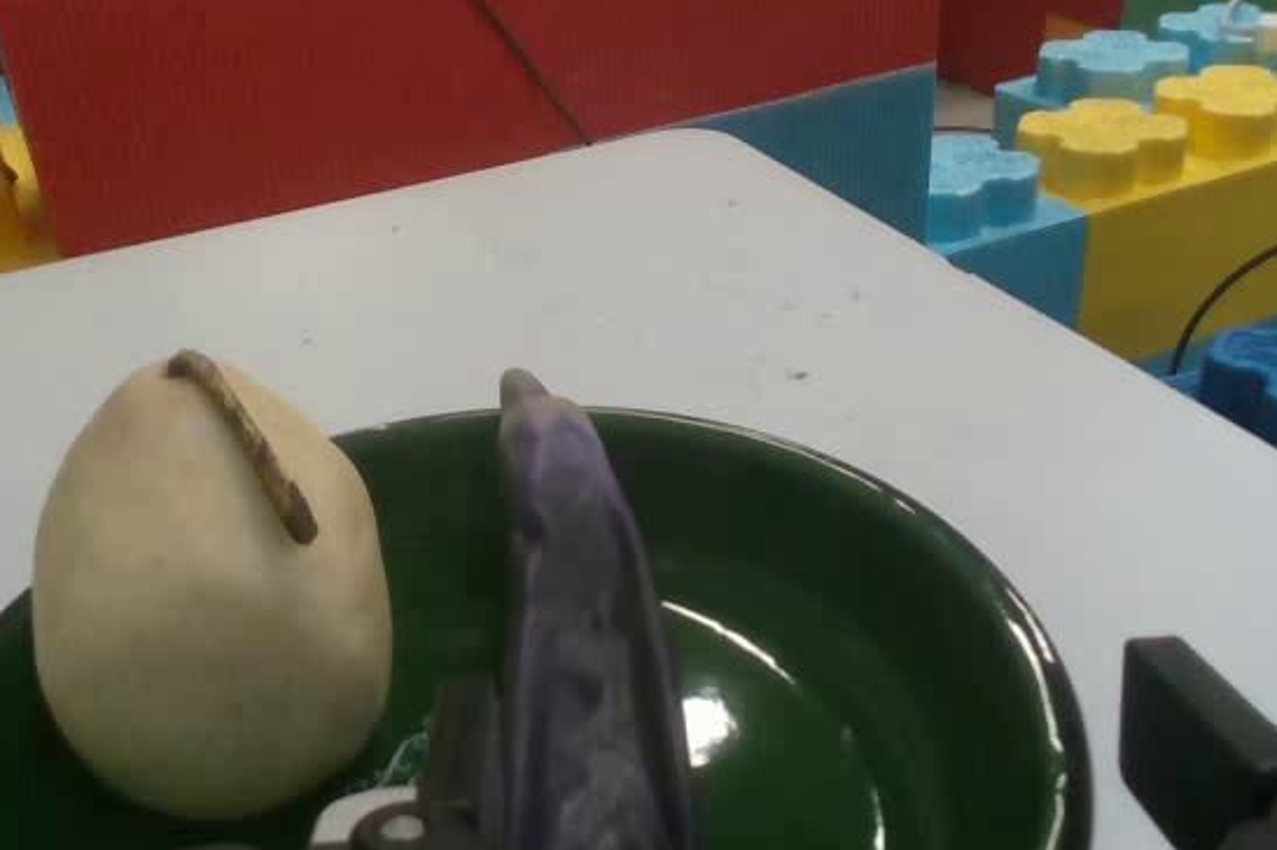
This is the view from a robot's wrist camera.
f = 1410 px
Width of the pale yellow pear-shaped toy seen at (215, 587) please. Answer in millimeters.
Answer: roughly 65 millimeters
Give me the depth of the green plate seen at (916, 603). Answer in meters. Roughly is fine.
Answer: roughly 0.30 meters
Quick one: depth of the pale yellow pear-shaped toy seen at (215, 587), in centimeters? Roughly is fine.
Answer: roughly 25 centimeters
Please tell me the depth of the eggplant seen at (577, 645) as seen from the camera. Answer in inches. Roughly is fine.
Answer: roughly 11 inches
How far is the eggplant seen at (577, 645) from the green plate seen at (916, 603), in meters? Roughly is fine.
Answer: roughly 0.08 meters
